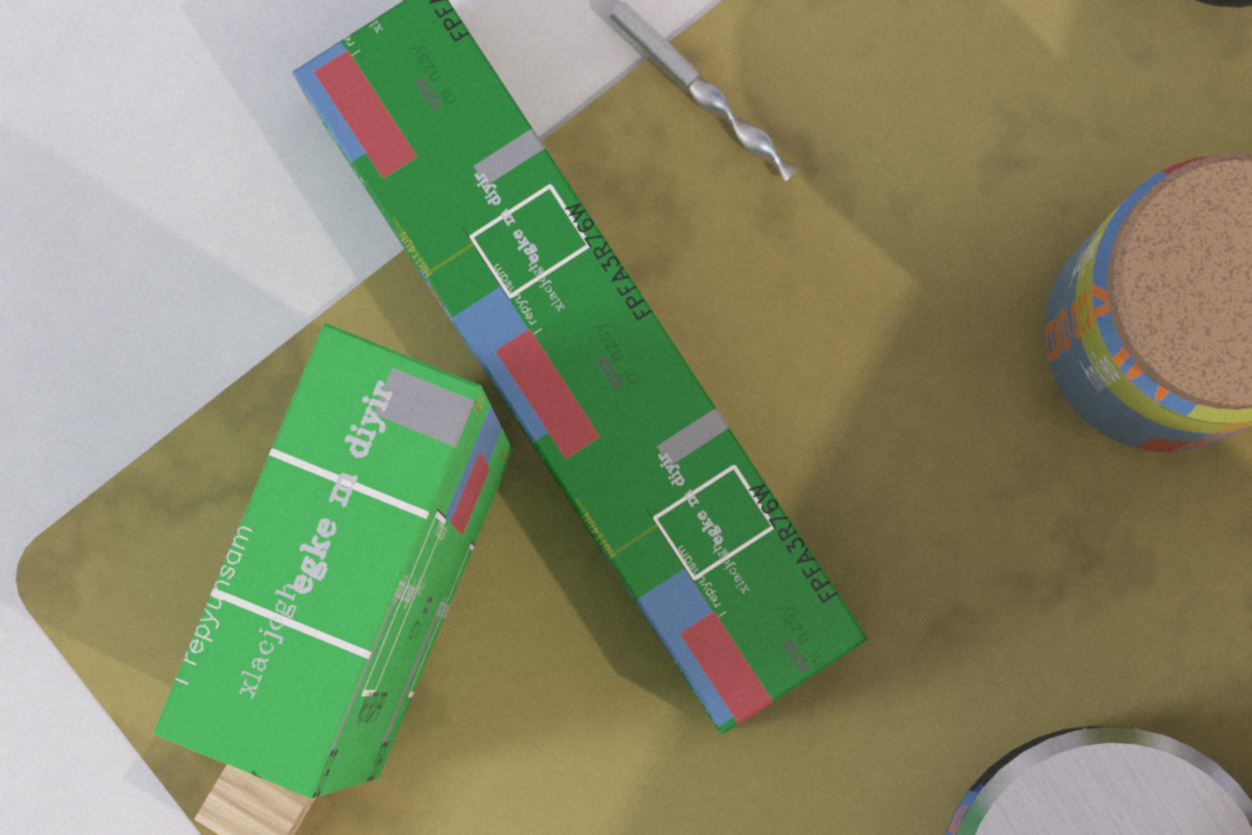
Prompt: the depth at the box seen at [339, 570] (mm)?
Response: 698

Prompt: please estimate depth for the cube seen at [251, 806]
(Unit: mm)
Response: 857

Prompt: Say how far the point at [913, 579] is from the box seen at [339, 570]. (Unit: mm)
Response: 230

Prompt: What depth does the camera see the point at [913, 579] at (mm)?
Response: 884

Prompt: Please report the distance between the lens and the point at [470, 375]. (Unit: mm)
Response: 889

